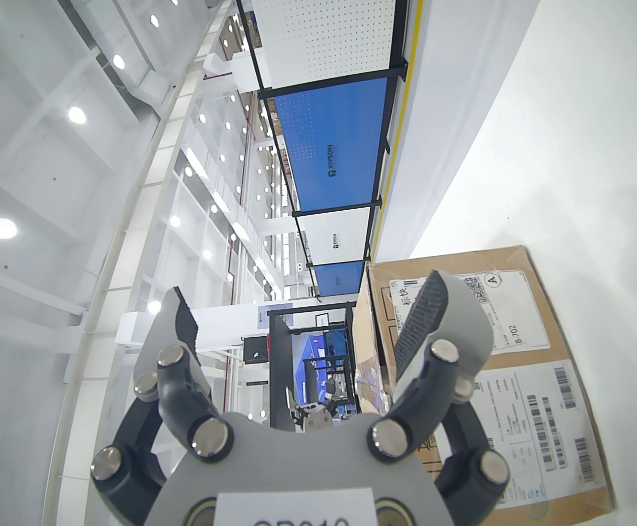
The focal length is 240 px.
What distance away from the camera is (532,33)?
175 mm

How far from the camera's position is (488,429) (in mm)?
178

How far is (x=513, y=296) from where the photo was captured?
8.51 inches

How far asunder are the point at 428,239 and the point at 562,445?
1.196 feet

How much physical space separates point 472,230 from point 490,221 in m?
0.04

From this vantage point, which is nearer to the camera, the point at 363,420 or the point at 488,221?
the point at 363,420

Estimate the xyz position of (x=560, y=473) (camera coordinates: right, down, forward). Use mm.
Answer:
(184, 159, 158)

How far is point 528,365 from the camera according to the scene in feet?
0.63

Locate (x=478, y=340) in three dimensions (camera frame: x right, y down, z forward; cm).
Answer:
(5.0, 2.5, 7.3)

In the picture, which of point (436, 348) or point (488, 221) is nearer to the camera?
point (436, 348)

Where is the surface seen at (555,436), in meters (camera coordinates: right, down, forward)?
(0.186, 0.135, 0.169)

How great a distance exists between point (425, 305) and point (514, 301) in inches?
7.61

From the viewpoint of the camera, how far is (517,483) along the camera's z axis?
0.529 feet

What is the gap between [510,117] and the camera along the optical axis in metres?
0.22

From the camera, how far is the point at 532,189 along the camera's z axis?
215 mm

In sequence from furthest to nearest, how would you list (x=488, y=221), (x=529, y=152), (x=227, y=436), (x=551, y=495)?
(x=488, y=221)
(x=529, y=152)
(x=551, y=495)
(x=227, y=436)

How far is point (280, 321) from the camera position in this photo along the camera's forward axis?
1.12 m

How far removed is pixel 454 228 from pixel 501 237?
0.11 metres

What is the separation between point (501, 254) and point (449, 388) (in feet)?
0.75

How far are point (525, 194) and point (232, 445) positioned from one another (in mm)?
299

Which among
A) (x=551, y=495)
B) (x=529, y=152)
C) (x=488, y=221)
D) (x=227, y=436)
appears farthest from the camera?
(x=488, y=221)

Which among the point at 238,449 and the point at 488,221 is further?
the point at 488,221

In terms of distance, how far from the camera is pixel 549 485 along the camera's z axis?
0.16 m
